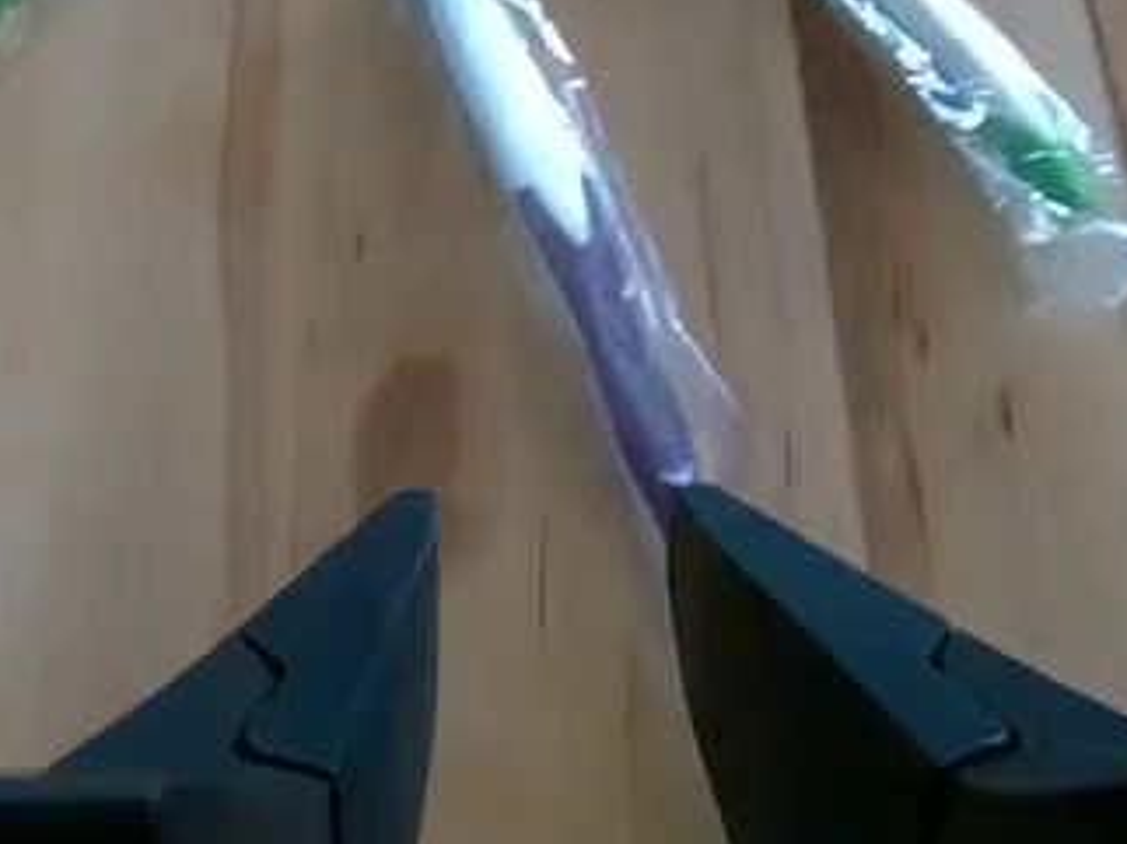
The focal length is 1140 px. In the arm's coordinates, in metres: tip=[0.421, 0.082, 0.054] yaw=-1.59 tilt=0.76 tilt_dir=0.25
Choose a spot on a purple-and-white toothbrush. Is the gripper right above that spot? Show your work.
Purple-and-white toothbrush: at (547, 197)
Where the gripper would land: (636, 600)
Gap right in the picture ≈ -0.009 m
Gap up in the picture ≈ 0.057 m
Picture right, in the arm's axes = (cos(yaw), sin(yaw)) = (cos(-1.59), sin(-1.59)) = (-0.019, -1.000)
Picture up, in the arm's axes = (-sin(yaw), cos(yaw)) = (1.000, -0.019)
Move = gap right × picture right + gap up × picture up = -0.009 × (-0.019, -1.000) + 0.057 × (1.000, -0.019) = (0.057, 0.008) m
Goal = tip + move = (0.421, 0.082) + (0.057, 0.008) = (0.478, 0.090) m
Length of the move = √(0.057² + 0.008²) = 0.058 m
Lined up (within 0.02 m)? 0.058 ≥ 0.02, so no
